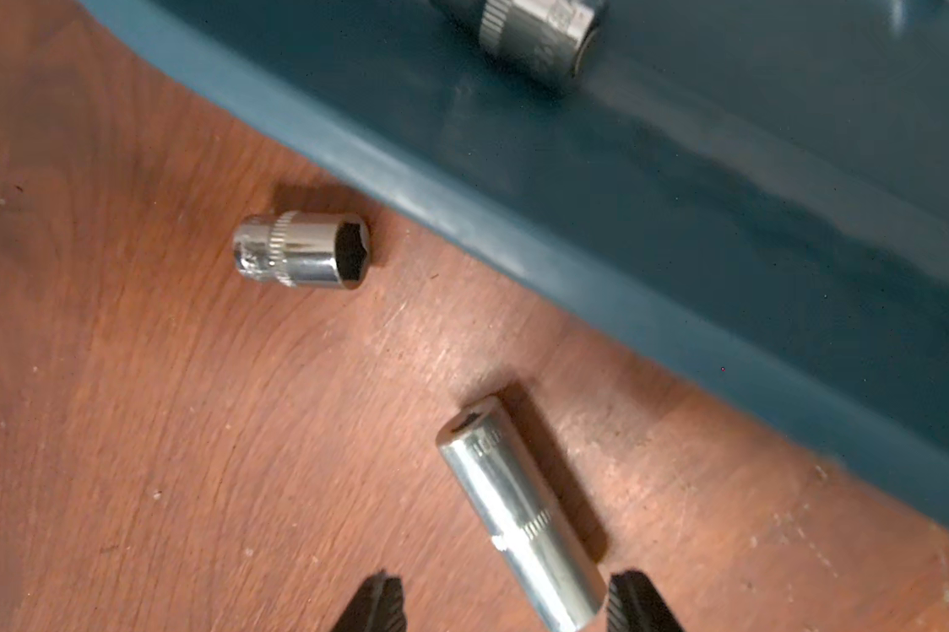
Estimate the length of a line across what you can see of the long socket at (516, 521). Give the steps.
Real size ≈ 1.6 cm
Opposite edges: (490, 537), (557, 499)
Apparent size = √((557 − 490)² + (537 − 499)²) = 77 px
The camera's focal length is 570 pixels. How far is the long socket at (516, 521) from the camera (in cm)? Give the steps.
Depth = focal length × real size / apparent size = 570 × 1.6 / 77 = 11.8 cm
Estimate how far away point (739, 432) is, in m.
0.118
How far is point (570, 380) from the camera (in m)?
0.124
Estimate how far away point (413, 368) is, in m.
0.134
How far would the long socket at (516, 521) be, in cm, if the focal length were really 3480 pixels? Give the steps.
Depth = focal length × real size / apparent size = 3480 × 1.6 / 77 = 72.3 cm
